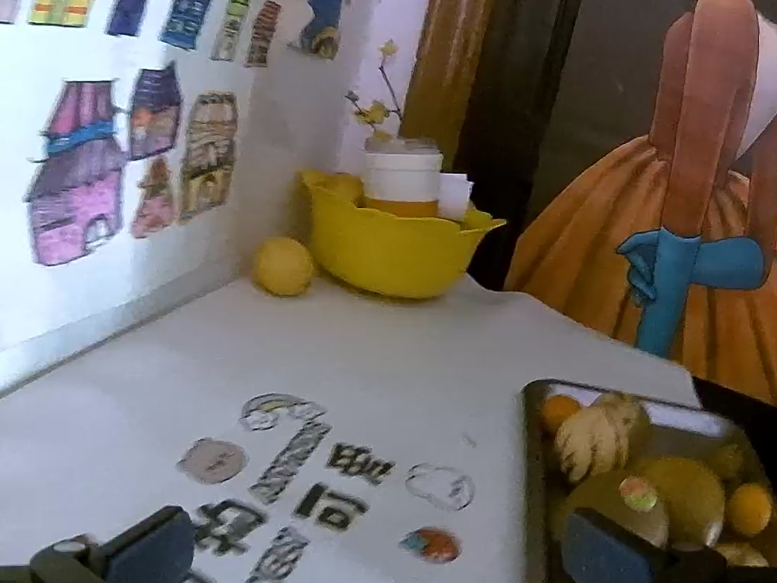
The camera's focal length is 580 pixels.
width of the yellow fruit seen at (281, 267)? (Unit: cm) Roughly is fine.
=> 6 cm
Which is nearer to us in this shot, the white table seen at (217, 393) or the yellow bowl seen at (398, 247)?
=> the white table
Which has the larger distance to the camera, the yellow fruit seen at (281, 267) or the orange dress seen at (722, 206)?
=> the orange dress
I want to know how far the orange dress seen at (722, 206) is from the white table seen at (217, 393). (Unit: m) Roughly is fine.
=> 0.81 m
